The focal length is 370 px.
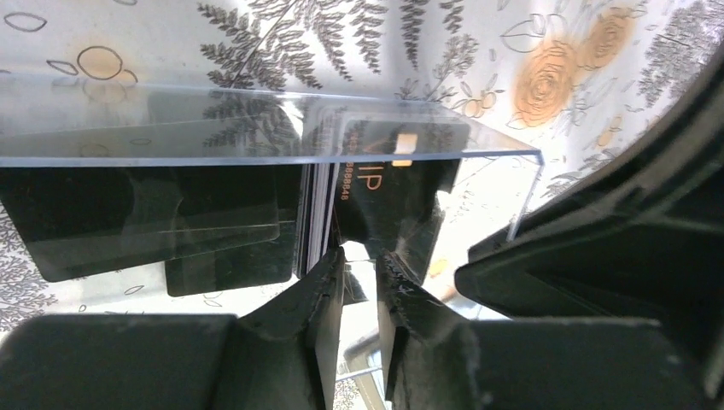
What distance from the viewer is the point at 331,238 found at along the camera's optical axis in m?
0.160

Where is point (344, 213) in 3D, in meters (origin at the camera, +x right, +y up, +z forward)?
(-0.008, -0.002, 0.154)

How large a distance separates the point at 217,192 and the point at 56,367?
0.119 meters

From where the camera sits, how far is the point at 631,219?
8.5cm

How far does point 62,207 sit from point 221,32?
81mm

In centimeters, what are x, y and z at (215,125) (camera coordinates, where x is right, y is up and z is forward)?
(-4.4, 2.5, 10.8)

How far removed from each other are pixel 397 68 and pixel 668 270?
114 mm

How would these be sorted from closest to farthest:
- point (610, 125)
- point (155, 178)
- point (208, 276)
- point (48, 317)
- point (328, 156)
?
point (48, 317) < point (328, 156) < point (155, 178) < point (208, 276) < point (610, 125)

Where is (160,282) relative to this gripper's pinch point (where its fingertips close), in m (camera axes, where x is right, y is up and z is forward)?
(-0.085, -0.013, 0.008)

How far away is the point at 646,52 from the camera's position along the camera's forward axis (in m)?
0.211

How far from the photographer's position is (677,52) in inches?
8.77

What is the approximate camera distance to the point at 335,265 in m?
0.124

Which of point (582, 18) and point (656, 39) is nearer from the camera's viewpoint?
point (582, 18)

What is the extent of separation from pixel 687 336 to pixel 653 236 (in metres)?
0.030

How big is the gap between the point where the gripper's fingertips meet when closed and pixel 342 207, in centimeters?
2.0

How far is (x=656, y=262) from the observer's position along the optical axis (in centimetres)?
9.2

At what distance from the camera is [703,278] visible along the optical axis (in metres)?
0.087

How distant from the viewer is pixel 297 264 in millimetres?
178

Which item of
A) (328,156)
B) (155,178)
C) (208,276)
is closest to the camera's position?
(328,156)

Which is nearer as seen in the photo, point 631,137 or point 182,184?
point 182,184

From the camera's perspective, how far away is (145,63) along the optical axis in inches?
4.54

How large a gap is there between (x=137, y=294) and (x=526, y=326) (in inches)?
6.56

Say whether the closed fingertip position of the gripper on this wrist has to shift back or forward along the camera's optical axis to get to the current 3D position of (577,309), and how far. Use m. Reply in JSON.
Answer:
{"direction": "back", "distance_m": 0.036}

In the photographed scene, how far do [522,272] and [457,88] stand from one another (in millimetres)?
90

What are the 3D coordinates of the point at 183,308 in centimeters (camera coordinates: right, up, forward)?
(-8.3, -4.6, 16.8)

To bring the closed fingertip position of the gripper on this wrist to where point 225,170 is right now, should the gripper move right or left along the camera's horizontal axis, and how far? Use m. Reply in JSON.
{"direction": "left", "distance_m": 0.051}

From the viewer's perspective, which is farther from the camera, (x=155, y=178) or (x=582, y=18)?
(x=582, y=18)
